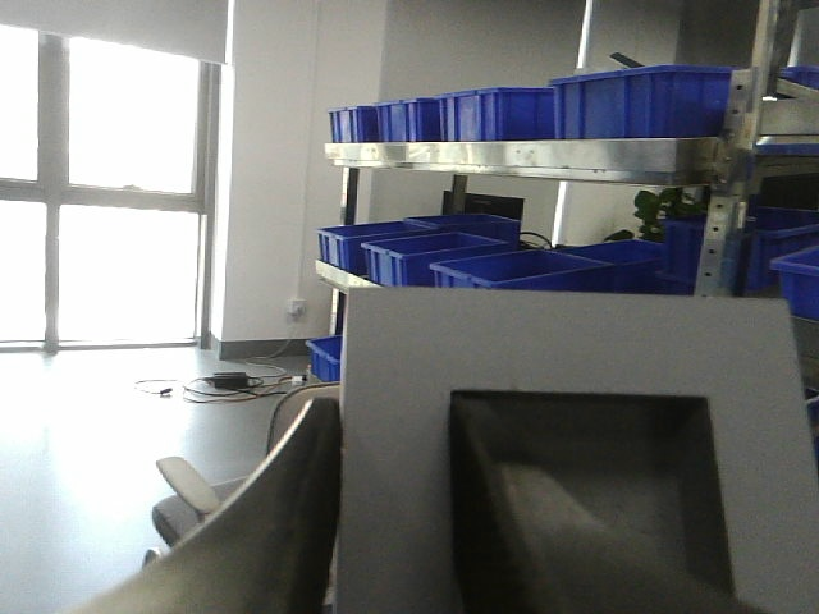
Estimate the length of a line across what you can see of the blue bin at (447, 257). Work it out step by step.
Real span ≈ 51.6 cm
Opposite edges: (367, 267), (503, 251)
Span in pixels = sqrt((503 - 367)^2 + (267 - 251)^2) = 137 px
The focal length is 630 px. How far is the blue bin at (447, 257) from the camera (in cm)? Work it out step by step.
Depth = focal length * real span / span in pixels = 630 * 51.6 / 137 = 237.3 cm
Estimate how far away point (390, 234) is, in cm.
271.9
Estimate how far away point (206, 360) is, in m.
3.73
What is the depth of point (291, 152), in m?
3.54
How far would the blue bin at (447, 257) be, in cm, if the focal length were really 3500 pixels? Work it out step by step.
Depth = focal length * real span / span in pixels = 3500 * 51.6 / 137 = 1318.2 cm
